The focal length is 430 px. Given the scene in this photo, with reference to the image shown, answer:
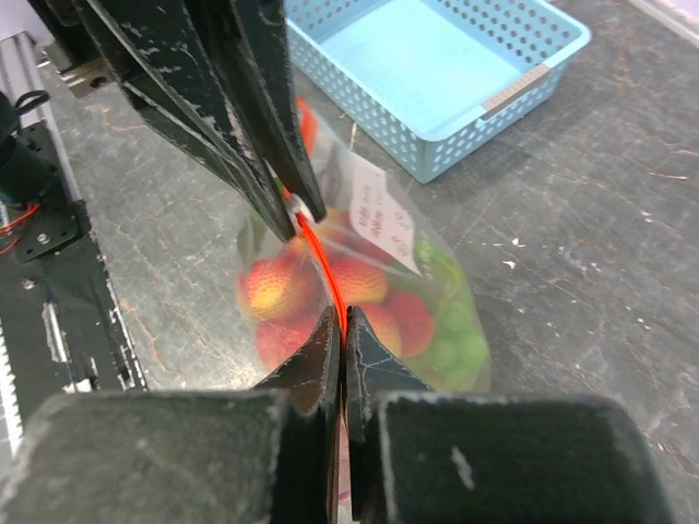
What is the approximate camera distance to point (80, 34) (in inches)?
5.64

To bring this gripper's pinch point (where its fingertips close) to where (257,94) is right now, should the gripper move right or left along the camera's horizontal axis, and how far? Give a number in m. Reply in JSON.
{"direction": "left", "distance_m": 0.028}

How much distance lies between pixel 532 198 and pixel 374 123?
7.04 inches

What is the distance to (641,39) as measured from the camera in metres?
0.50

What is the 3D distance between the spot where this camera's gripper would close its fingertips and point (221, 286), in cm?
30.3

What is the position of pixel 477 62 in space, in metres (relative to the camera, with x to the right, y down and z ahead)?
(0.154, -0.241, 0.508)

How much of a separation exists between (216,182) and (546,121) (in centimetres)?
37.3

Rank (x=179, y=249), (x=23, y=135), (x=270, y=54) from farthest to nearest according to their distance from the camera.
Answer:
(x=23, y=135)
(x=179, y=249)
(x=270, y=54)

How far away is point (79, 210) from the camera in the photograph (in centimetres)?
48.4

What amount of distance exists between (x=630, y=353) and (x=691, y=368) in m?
0.05

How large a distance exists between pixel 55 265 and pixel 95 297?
67 mm

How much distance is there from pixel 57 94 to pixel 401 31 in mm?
469

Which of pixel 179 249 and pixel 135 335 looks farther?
pixel 179 249

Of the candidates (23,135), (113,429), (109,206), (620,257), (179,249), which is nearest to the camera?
(113,429)

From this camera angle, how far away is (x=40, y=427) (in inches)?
1.30

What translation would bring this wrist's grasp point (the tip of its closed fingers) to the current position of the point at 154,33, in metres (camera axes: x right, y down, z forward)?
(-0.047, -0.075, -0.044)

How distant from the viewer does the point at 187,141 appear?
0.16 m

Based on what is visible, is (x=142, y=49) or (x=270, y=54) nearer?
(x=142, y=49)

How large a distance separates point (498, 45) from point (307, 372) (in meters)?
0.53

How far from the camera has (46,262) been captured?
1.497 ft

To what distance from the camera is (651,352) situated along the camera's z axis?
35.7 centimetres

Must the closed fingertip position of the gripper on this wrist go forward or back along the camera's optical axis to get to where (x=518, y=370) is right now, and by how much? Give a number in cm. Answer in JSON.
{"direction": "forward", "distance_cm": 21.3}

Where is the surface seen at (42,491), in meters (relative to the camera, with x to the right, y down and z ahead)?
(-0.022, 0.016, 0.030)

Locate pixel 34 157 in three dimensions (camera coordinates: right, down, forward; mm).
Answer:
(-355, -119, 475)

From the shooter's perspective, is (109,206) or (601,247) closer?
(601,247)

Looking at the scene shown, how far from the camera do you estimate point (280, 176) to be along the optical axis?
0.16m

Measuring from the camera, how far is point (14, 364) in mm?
411
